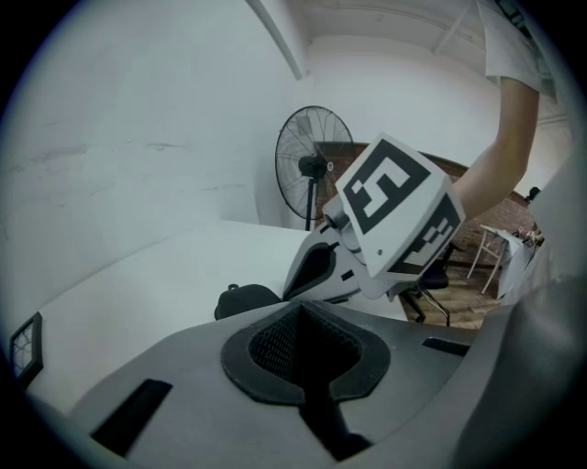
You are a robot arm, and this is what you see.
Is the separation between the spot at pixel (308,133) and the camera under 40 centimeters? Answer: nope
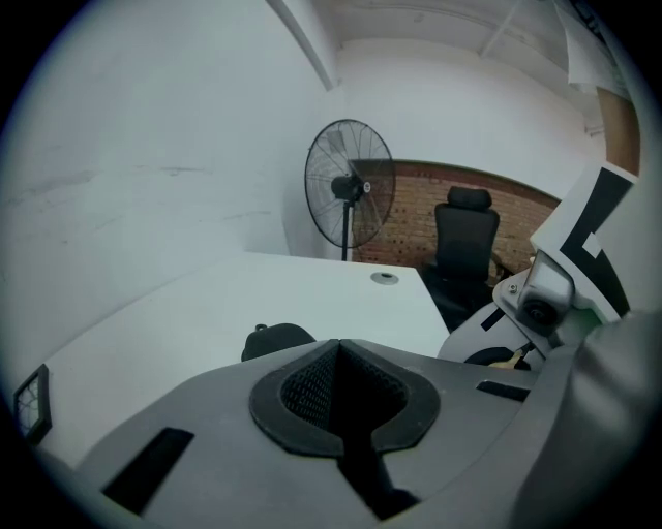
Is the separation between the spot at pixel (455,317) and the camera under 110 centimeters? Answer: yep
